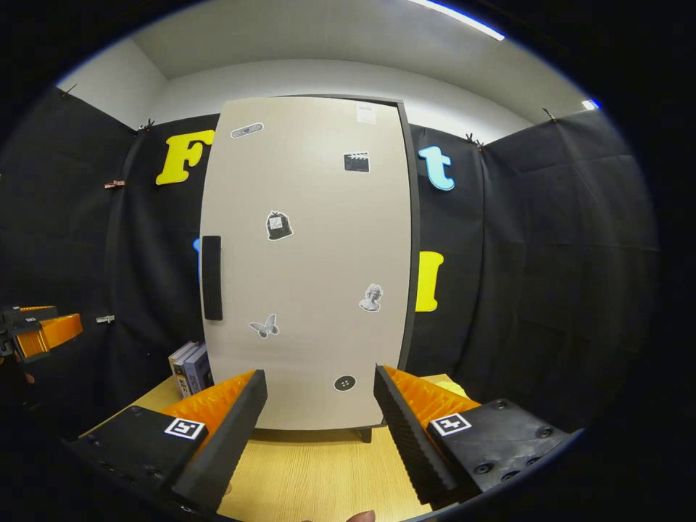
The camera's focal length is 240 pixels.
(1) How far does the camera sit from the cabinet door @ (306, 261)?
Solution: 15.5 cm
(2) More than 39 cm between the camera and the surface at (300, 408)?
Solution: no
(3) Tell me the distance between the camera and the surface at (243, 284).
Solution: 14.8 cm
